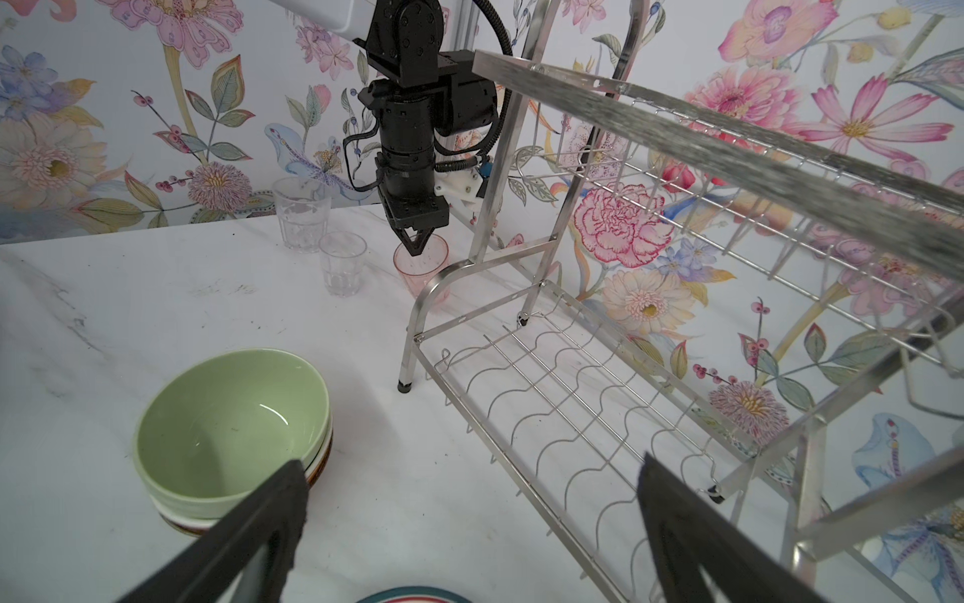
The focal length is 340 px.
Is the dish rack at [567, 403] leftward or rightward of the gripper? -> Right.
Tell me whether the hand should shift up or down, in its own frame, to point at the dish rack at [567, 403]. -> Down.
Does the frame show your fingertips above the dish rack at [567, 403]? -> No.
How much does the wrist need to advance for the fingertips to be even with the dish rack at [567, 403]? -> Approx. 271 millimeters.
